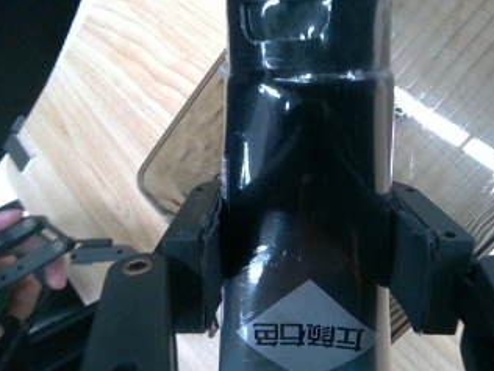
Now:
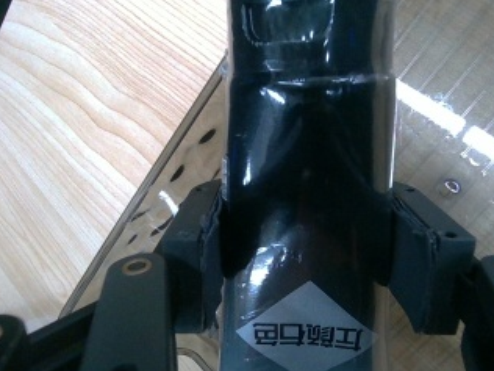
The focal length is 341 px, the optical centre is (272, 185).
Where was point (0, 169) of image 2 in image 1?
[76, 115]
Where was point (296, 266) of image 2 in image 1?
moved
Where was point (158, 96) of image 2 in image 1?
[203, 58]
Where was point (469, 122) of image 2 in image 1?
[411, 69]
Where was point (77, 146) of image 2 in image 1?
[138, 95]
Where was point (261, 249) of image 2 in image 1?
moved
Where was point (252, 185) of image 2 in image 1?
moved
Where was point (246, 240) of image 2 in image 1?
on the gripper
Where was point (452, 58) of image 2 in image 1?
[402, 28]
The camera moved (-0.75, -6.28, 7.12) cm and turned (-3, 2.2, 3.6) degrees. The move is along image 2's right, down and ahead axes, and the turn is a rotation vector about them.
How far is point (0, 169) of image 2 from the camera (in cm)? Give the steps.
In image 1: (76, 115)
Lens distortion: small
Corrected for the turn = (76, 115) rotated by (3, -2.2, -3.6) degrees = (51, 108)
Disparity in y = 108 − 169 = -61 px
Pixels from centre = 108 − 185 = -77 px
Depth = (focal length × move down − pixels from centre × move ahead) / disparity = (341 × (-6.28) − (-77) × 7.12) / (-61) = (-2141.48 − (-548.24)) / (-61) = -1593.24 / (-61) = 26.1 cm
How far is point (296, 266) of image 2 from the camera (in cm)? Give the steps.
In image 1: it moved, so can't triangulate
Depth by eye ≈ 8.0 cm
